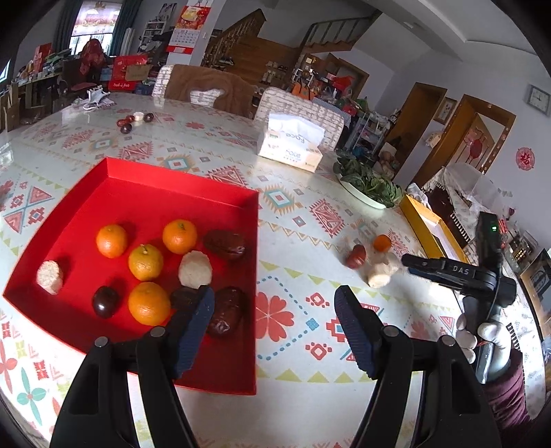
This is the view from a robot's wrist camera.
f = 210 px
1. What's the depth of point [341, 236] in this frame?
A: 0.204 meters
B: 0.337 meters
C: 0.555 meters
B
2. what is distance of point [144, 123] to the camera
A: 0.236 meters
B: 0.389 meters
C: 0.643 meters
B
3. ok so point [317, 180] and point [222, 76], which one is further away from the camera in this shot
A: point [317, 180]
B: point [222, 76]
B
